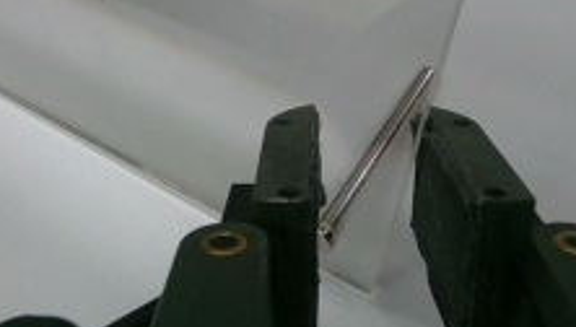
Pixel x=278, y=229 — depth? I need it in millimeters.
79 mm
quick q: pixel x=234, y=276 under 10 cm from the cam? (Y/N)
Y
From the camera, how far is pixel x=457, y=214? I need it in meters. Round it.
0.08 m
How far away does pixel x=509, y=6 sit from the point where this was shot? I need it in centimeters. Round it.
18 cm
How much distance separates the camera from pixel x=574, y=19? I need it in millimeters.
173 mm
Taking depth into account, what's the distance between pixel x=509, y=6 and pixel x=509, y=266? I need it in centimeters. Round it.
13 cm
